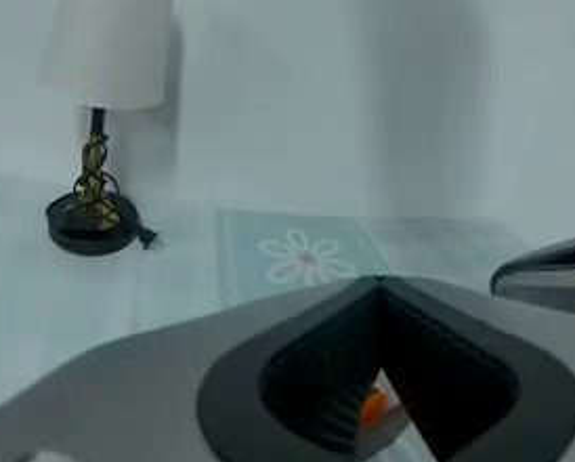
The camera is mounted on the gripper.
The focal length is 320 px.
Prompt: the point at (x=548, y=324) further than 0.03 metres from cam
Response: yes

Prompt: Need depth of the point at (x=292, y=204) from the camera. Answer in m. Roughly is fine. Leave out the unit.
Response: 0.64

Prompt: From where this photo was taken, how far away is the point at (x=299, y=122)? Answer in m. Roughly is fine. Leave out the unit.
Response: 0.55

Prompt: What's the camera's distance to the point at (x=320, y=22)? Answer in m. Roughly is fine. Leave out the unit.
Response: 0.45

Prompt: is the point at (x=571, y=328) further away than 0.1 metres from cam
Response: no

